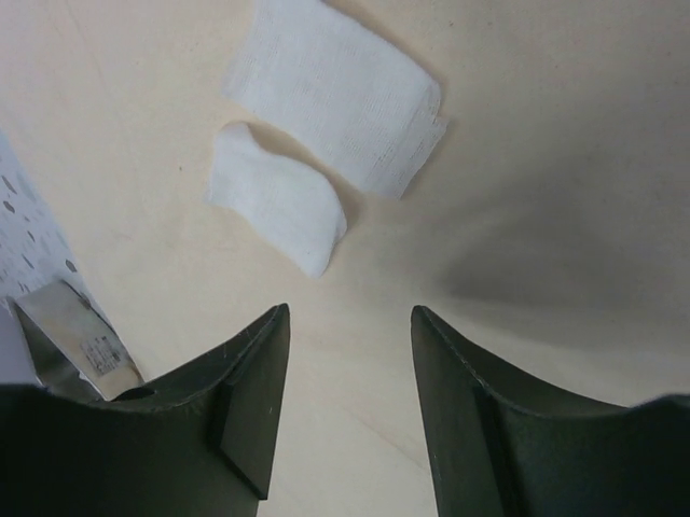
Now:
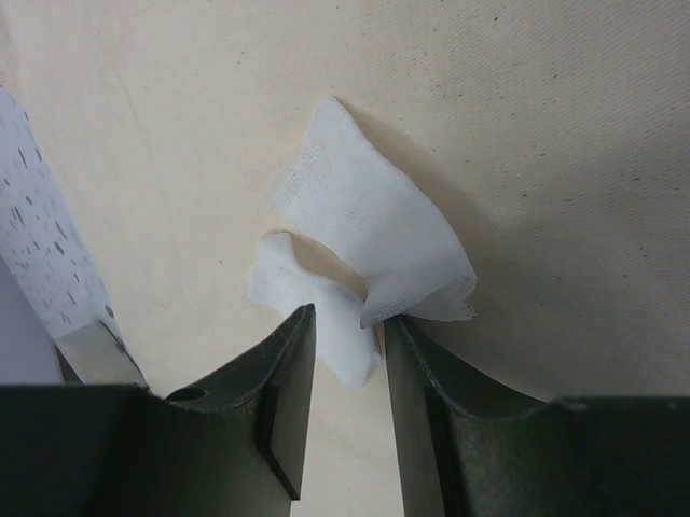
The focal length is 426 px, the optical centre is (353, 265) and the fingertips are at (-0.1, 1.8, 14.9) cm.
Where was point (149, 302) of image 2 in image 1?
[110, 238]
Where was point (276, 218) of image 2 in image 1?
[232, 108]
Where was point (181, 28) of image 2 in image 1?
out of view
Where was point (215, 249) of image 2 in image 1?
[173, 157]
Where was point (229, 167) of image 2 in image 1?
[181, 64]
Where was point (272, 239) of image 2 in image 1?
[229, 130]
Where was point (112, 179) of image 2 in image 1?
[61, 106]
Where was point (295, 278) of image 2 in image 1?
[256, 167]
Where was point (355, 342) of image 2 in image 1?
[319, 224]
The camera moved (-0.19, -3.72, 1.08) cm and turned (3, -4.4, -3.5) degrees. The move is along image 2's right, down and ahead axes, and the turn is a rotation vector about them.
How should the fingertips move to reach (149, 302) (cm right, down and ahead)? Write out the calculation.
In image 1: (110, 238)
Lens distortion: small
With the camera's turn undone = (110, 238) rotated by (-3, 4.4, 3.5) degrees = (154, 248)
Parallax in y = 248 - 302 = -54 px
Pixels from centre = 248 - 265 = -17 px
Depth = (focal length * move down - pixels from centre * move ahead) / parallax = (426 * (-3.72) - (-17) * 1.08) / (-54) = (-1584.72 - (-18.36)) / (-54) = -1566.36 / (-54) = 29.0 cm
Right of the camera ≈ -14.0 cm
Down from the camera ≈ 2.5 cm
Offset = (right, down, depth) - fingertips = (-14.0, 2.5, 29.0) - (-0.1, 1.8, 14.9) = (-13.9, 0.7, 14.1) cm
Would closing now pinch that exact spot? no
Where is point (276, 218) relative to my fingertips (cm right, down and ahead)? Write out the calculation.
In image 1: (232, 108)
Lens distortion: small
With the camera's turn undone = (232, 108) rotated by (-3, 4.4, 3.5) degrees = (277, 130)
Parallax in y = 130 - 218 = -88 px
Pixels from centre = 130 - 265 = -135 px
Depth = (focal length * move down - pixels from centre * move ahead) / parallax = (426 * (-3.72) - (-135) * 1.08) / (-88) = (-1584.72 - (-145.8)) / (-88) = -1438.92 / (-88) = 16.4 cm
Right of the camera = (x - centre x) * depth / focal length = (276 - 353) * 16.4 / 426 = -3.0 cm
Down from the camera = (y - centre y) * depth / focal length = (218 - 265) * 16.4 / 426 = -1.8 cm
Offset = (right, down, depth) - fingertips = (-3.0, -1.8, 16.4) - (-0.1, 1.8, 14.9) = (-2.9, -3.6, 1.5) cm
Would closing now pinch that exact spot? no
